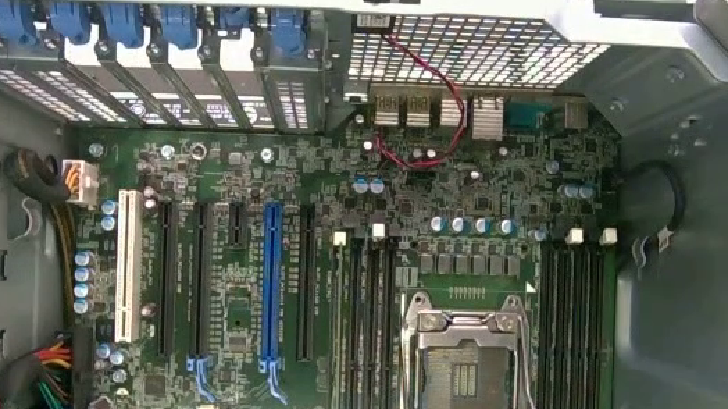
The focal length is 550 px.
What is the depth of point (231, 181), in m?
0.323
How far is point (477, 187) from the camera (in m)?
0.327
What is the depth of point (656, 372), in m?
0.293
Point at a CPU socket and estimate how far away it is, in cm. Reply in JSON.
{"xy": [466, 394], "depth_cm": 32.4}
